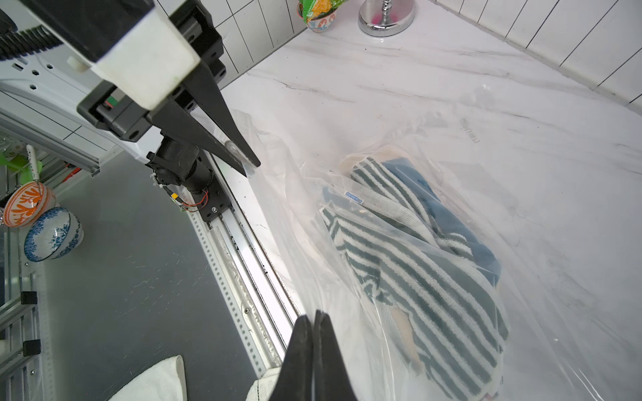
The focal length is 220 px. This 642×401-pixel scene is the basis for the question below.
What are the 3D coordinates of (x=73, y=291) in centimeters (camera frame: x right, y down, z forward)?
(-53.3, 19.0, 50.0)

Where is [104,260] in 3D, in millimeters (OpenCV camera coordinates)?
(-479, 128, 516)

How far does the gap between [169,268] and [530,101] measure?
0.84 meters

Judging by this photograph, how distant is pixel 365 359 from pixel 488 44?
70.9 cm

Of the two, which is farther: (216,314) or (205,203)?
(205,203)

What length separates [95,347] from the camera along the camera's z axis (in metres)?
0.45

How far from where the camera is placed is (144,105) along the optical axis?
0.10 m

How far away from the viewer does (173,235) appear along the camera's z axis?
0.51 metres

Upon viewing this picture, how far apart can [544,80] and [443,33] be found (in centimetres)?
25.2

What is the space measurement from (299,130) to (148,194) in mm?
405

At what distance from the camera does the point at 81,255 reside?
53.1 cm

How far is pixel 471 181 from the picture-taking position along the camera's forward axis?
1.427ft

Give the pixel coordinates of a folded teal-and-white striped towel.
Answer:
(416,264)

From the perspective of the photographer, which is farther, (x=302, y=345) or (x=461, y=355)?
(x=461, y=355)

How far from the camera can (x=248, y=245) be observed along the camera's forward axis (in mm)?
470

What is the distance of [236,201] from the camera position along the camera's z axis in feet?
1.69

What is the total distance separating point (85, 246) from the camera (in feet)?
1.76

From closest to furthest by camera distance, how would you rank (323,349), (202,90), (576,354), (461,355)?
(323,349), (202,90), (461,355), (576,354)
